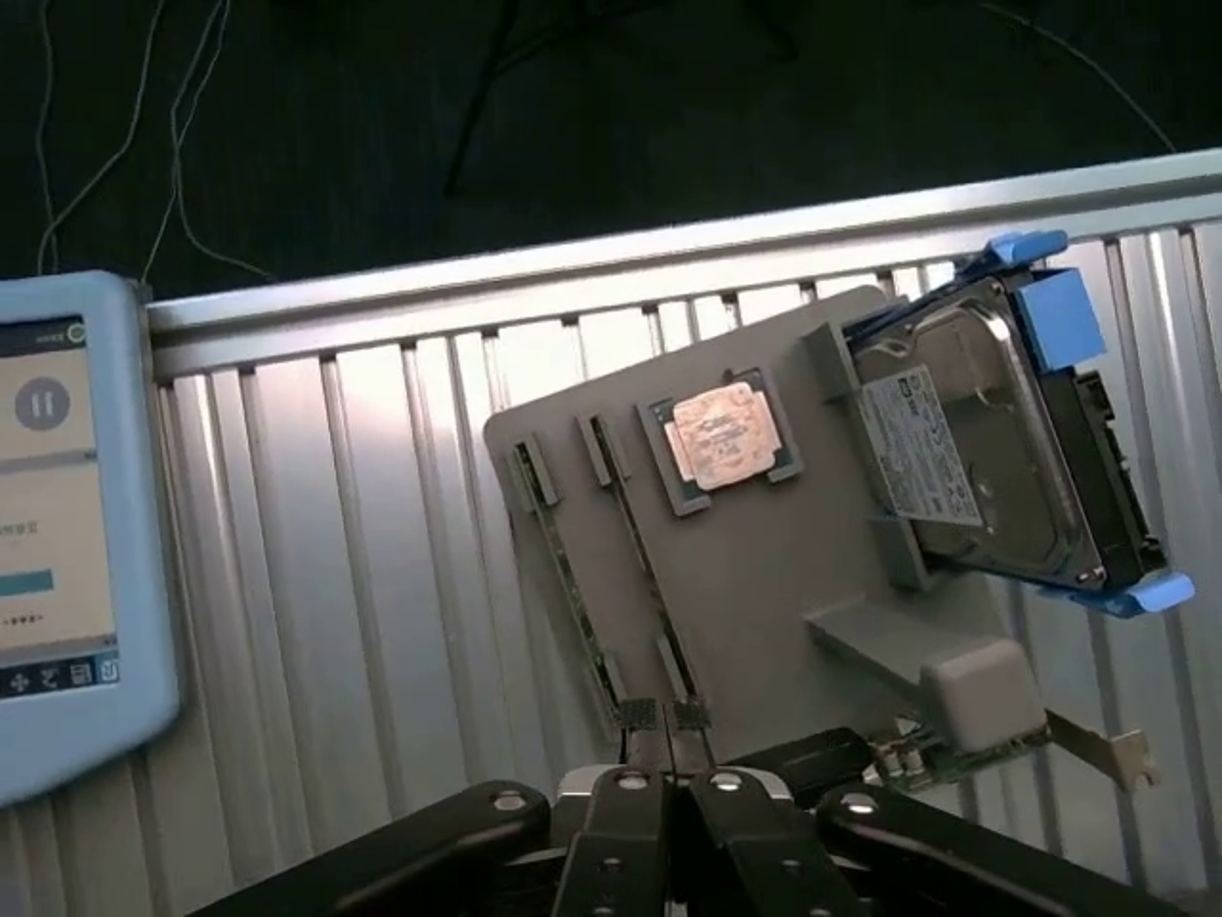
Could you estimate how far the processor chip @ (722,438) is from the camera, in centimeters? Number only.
35.0
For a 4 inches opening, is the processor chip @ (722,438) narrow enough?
Yes.
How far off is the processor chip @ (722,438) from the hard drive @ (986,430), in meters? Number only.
0.126
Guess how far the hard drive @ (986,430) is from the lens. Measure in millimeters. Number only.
246
